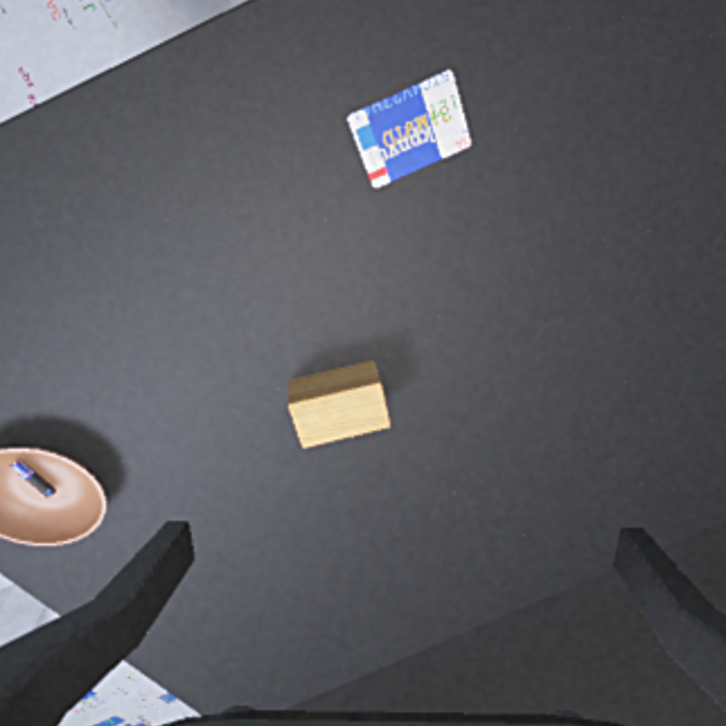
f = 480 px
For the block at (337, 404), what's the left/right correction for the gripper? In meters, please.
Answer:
Left: 0.063 meters.
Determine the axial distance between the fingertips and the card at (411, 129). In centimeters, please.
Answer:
Approximately 32.8 centimeters.
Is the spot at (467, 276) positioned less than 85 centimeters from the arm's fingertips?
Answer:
Yes.
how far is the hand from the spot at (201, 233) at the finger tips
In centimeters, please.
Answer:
Approximately 35.7 centimeters.
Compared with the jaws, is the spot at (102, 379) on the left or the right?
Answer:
Left.
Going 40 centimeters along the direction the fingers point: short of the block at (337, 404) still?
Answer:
No.
